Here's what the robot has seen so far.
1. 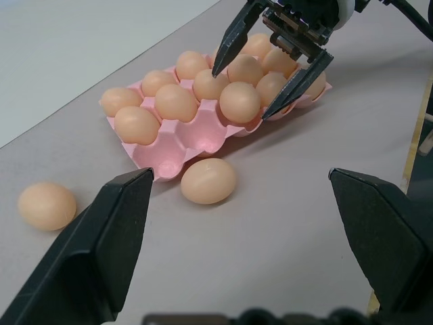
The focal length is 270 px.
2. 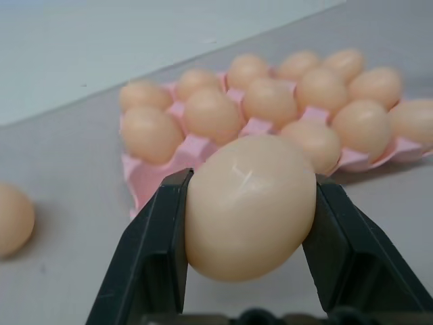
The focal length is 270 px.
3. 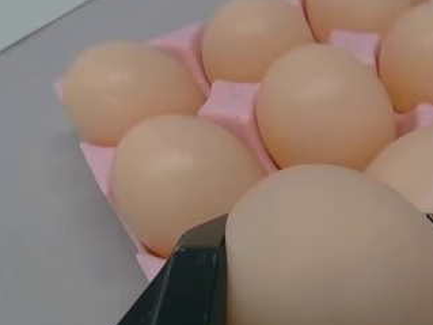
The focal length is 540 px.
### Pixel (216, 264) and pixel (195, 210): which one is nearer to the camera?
pixel (216, 264)

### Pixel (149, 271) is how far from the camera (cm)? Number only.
12.8

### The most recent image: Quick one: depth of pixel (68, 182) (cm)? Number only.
18.6

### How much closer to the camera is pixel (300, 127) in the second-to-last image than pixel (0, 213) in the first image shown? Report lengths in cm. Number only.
7.2

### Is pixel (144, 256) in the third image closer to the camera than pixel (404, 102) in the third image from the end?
yes

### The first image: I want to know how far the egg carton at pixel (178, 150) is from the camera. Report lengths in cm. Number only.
25.2

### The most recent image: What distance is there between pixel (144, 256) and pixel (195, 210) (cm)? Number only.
1.7

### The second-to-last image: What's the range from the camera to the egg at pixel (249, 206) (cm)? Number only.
7.1

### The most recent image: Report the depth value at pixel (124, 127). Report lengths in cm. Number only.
15.7

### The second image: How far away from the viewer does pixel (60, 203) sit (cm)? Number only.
17.9

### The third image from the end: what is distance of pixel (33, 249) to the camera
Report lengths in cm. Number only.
21.5

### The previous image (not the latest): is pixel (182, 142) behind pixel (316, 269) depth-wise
yes

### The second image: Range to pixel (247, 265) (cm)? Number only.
7.2

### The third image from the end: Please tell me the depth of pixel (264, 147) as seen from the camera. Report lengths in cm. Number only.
27.4

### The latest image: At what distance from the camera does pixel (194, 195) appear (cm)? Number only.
13.2

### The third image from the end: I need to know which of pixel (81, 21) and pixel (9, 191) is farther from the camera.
pixel (81, 21)

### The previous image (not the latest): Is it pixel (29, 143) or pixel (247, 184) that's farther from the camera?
pixel (29, 143)

